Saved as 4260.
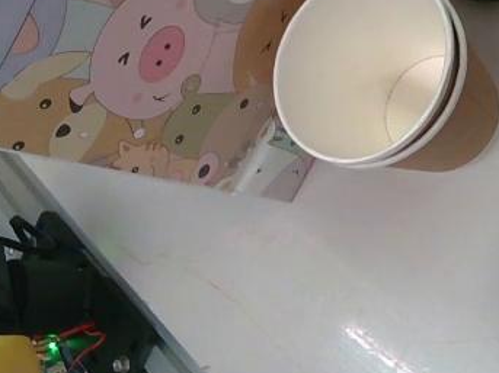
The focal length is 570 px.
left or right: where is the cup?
right

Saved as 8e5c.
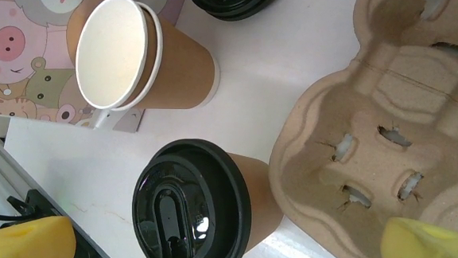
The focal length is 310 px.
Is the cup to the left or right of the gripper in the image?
left

